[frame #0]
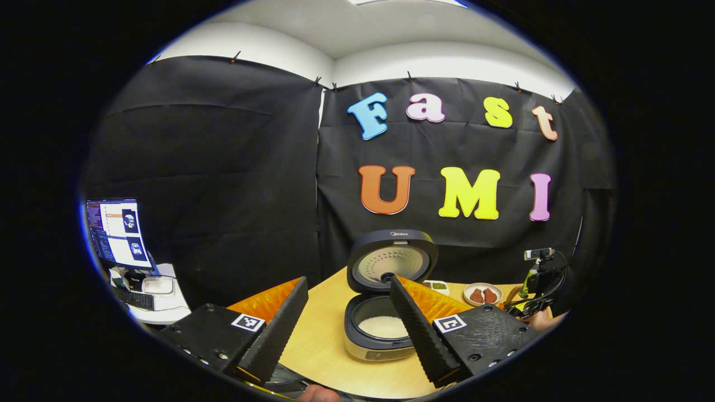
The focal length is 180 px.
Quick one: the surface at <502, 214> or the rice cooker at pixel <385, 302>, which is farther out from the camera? the surface at <502, 214>
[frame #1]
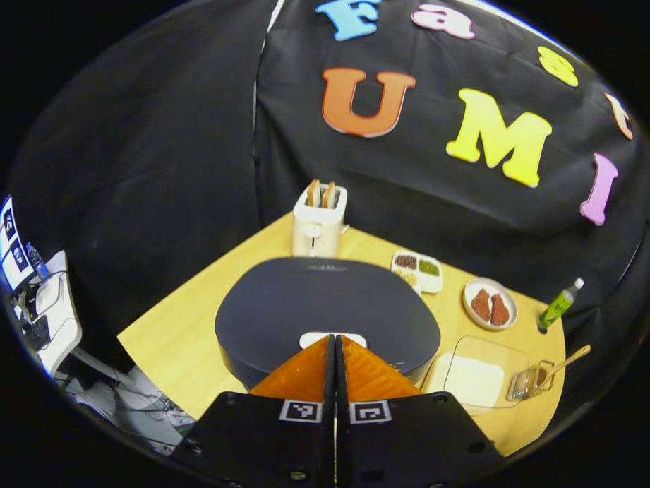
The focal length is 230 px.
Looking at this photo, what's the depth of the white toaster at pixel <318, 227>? roughly 483 mm
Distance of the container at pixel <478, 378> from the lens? roughly 273 mm
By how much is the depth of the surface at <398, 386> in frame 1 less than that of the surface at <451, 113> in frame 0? 674 mm
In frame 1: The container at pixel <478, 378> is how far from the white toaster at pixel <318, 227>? roughly 489 mm
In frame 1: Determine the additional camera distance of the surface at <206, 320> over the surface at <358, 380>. roughly 304 mm
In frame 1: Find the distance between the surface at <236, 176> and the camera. roughly 840 mm
